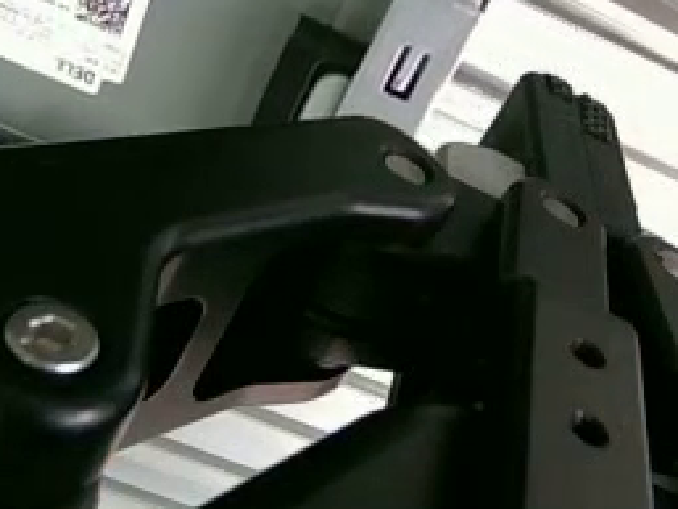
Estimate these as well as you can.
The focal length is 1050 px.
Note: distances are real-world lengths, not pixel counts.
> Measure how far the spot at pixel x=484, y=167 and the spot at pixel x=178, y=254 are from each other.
about 5.4 centimetres
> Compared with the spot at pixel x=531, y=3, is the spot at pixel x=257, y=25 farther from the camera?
no
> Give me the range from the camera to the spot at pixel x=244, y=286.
about 10.3 centimetres
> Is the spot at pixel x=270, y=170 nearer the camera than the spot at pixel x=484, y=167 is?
yes
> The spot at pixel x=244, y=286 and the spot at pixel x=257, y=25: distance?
about 12.4 centimetres
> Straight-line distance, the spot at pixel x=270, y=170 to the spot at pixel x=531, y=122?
about 5.2 centimetres
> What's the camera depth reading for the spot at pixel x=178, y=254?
about 9.2 centimetres
